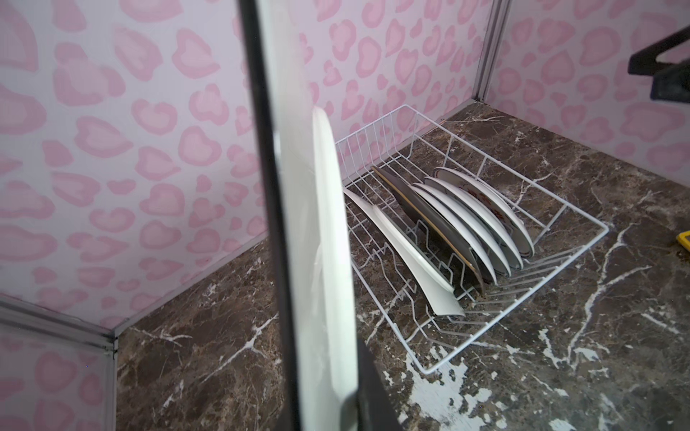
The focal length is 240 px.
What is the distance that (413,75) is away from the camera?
24.42 inches

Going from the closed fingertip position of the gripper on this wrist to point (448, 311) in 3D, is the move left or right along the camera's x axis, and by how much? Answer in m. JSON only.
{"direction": "right", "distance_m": 0.117}

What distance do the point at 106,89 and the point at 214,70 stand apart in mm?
149

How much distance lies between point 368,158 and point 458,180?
1.159ft

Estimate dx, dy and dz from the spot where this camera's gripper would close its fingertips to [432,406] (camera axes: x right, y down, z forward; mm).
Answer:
(143, 212, 260)

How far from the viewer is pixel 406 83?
0.622 metres

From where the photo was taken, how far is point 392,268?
0.490 metres

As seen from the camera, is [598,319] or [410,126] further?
[410,126]

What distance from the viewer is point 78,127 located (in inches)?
13.70

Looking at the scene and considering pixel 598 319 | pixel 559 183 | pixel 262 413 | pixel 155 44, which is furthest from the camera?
pixel 559 183

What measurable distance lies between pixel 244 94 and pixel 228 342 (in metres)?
0.440

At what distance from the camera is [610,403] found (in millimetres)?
321

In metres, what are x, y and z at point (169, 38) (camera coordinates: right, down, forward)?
(-0.241, -0.239, 0.350)

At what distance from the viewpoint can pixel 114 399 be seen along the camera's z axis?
1.482 feet

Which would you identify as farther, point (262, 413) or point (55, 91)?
point (55, 91)

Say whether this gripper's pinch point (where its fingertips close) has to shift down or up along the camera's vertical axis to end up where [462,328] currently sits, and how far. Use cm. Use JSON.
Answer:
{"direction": "down", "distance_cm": 12.7}

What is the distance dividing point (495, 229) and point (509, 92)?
63.6cm

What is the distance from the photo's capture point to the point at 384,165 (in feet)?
2.164

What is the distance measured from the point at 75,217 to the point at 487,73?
103.7 cm

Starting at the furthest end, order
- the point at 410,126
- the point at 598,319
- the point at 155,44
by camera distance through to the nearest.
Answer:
the point at 410,126, the point at 598,319, the point at 155,44

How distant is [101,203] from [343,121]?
49.2 centimetres

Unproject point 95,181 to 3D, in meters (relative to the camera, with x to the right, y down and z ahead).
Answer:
(-0.390, -0.052, 0.393)

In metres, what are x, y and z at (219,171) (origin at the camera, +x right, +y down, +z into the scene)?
(-0.236, -0.084, 0.493)

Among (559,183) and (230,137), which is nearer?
(230,137)

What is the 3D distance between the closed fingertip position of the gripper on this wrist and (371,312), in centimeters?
38.0

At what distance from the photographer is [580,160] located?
0.550 metres

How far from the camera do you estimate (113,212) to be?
43.0cm
